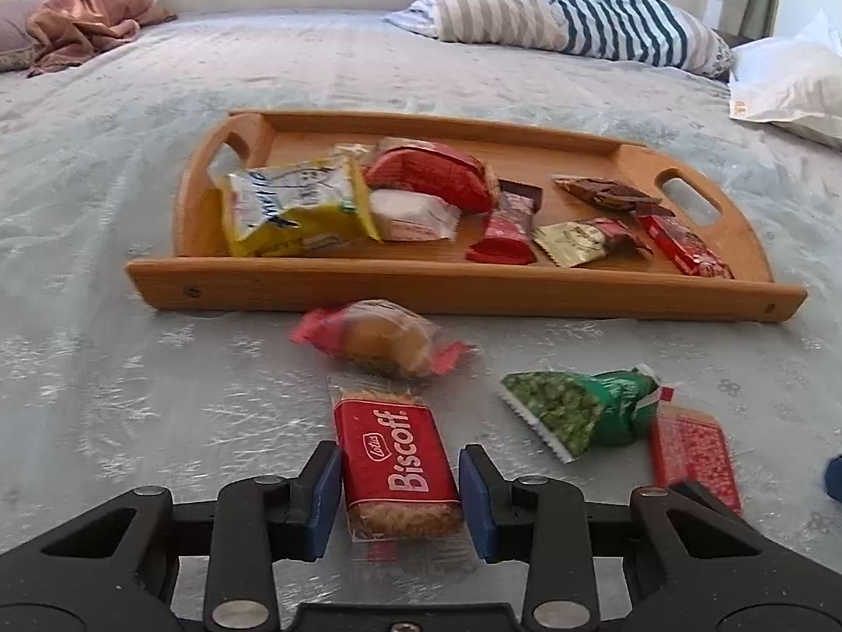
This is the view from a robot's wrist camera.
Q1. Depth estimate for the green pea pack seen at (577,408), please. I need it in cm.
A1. Depth: 18.4 cm.

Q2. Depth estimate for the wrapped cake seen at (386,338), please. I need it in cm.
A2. Depth: 20.7 cm.

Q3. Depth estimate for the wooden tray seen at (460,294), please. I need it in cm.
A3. Depth: 24.9 cm.

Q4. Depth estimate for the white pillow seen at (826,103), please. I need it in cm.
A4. Depth: 76.0 cm.

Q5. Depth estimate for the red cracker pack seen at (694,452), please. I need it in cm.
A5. Depth: 18.3 cm.

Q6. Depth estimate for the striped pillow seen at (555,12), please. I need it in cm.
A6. Depth: 110.2 cm.

